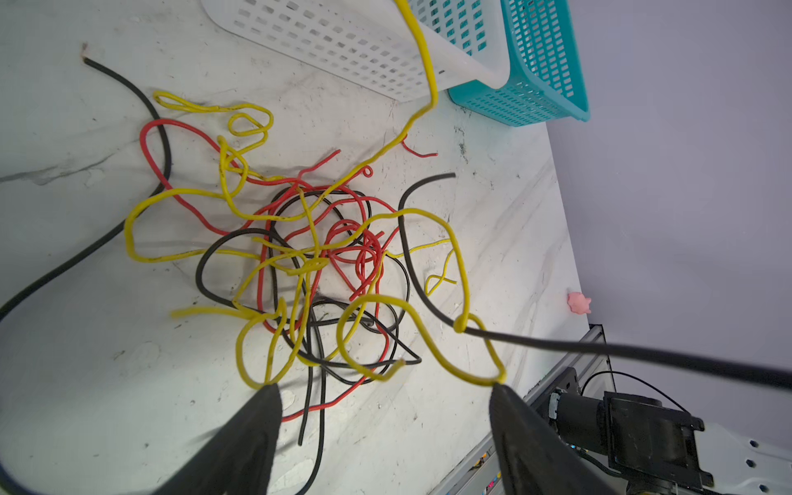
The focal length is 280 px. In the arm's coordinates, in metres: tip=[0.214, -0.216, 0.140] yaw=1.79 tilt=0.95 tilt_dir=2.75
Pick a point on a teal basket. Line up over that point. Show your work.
Teal basket: at (543, 93)
Going straight down, the gripper lands at: (270, 366)
Error right in the picture ~ 0.238 m
Error up in the picture ~ 0.259 m
Picture right, in the arm's axes = (cos(yaw), sin(yaw)) = (cos(1.79), sin(1.79)) = (-0.217, 0.976)
Picture up, in the arm's axes = (-sin(yaw), cos(yaw)) = (-0.976, -0.217)
Move = error right * picture right + error up * picture up = 0.238 * (-0.217, 0.976) + 0.259 * (-0.976, -0.217) = (-0.304, 0.176) m
Target = tip + move = (0.214, -0.216) + (-0.304, 0.176) = (-0.090, -0.040) m
Distance to move = sqrt((-0.304)**2 + 0.176**2) = 0.351 m
Already lined up (within 0.02 m)? 0.351 >= 0.02, so no
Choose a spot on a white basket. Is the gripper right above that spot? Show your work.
White basket: at (347, 36)
Going straight down, the gripper lands at: (270, 366)
Error right in the picture ~ 0.011 m
Error up in the picture ~ 0.209 m
Picture right, in the arm's axes = (cos(yaw), sin(yaw)) = (cos(1.79), sin(1.79)) = (-0.217, 0.976)
Picture up, in the arm's axes = (-sin(yaw), cos(yaw)) = (-0.976, -0.217)
Move = error right * picture right + error up * picture up = 0.011 * (-0.217, 0.976) + 0.209 * (-0.976, -0.217) = (-0.206, -0.035) m
Target = tip + move = (0.214, -0.216) + (-0.206, -0.035) = (0.008, -0.251) m
Distance to move = sqrt((-0.206)**2 + (-0.035)**2) = 0.209 m
Lined up (within 0.02 m)? 0.209 >= 0.02, so no
